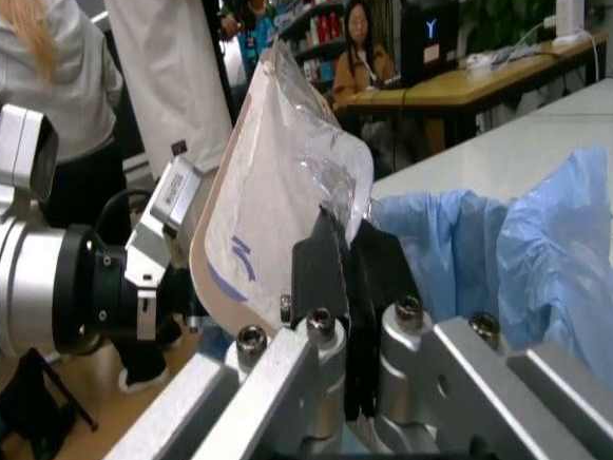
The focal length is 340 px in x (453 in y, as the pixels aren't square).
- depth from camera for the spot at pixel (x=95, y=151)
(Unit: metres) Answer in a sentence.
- Measured from the camera, the spot at pixel (x=95, y=151) is 1.43 m away.
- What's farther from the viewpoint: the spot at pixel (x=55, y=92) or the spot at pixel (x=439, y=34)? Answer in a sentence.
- Of the spot at pixel (x=55, y=92) and the spot at pixel (x=439, y=34), the one with the larger depth is the spot at pixel (x=439, y=34).
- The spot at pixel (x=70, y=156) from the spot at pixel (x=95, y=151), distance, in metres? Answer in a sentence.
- In the real scene, the spot at pixel (x=70, y=156) and the spot at pixel (x=95, y=151) are separated by 0.10 m, point to point.
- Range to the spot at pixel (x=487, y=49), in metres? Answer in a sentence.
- The spot at pixel (x=487, y=49) sits 2.44 m from the camera.
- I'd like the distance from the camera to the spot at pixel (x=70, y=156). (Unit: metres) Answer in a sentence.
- The z-distance from the camera to the spot at pixel (x=70, y=156) is 1.36 m.
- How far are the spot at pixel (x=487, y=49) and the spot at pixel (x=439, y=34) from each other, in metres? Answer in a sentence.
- The Euclidean distance from the spot at pixel (x=487, y=49) to the spot at pixel (x=439, y=34) measures 1.01 m.
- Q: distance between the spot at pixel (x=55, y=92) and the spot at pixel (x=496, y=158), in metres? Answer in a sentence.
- Between the spot at pixel (x=55, y=92) and the spot at pixel (x=496, y=158), the distance is 1.48 m.
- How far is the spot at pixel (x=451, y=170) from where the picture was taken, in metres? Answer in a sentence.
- From the lens, the spot at pixel (x=451, y=170) is about 0.63 m away.
